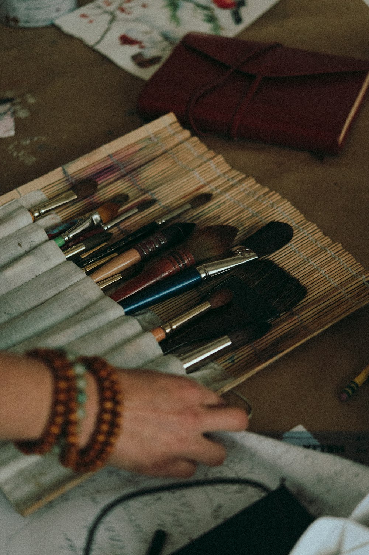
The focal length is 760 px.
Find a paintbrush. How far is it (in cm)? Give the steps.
Pixel: (208, 270)
Opposite edges: (123, 308), (291, 228)
Apparent span = sqrt((291 - 123)^2 + (308 - 228)^2) = 186 px
Actual span: about 13.9 cm
Distance from the camera = focal length * actual span / apparent span = 760 * 13.9 / 186 = 56.8 cm
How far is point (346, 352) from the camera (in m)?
0.547
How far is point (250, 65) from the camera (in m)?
0.720
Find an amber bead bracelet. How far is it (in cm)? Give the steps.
Pixel: (72, 411)
Opposite edges: (78, 357), (79, 472)
Apparent span = sqrt((79 - 78)^2 + (472 - 357)^2) = 115 px
Actual span: about 6.8 cm
Distance from the camera = focal length * actual span / apparent span = 760 * 6.8 / 115 = 44.9 cm
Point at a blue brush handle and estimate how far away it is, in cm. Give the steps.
Pixel: (162, 290)
Opposite edges: (123, 307), (199, 274)
Apparent span = sqrt((199 - 123)^2 + (307 - 274)^2) = 83 px
Actual span: about 6.1 cm
Distance from the camera = focal length * actual span / apparent span = 760 * 6.1 / 83 = 55.9 cm
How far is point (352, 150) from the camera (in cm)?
70.0
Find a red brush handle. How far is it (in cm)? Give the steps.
Pixel: (156, 273)
Opposite edges: (111, 297), (191, 254)
Apparent span = sqrt((191 - 111)^2 + (297 - 254)^2) = 91 px
Actual span: about 6.8 cm
Distance from the camera = focal length * actual span / apparent span = 760 * 6.8 / 91 = 56.8 cm
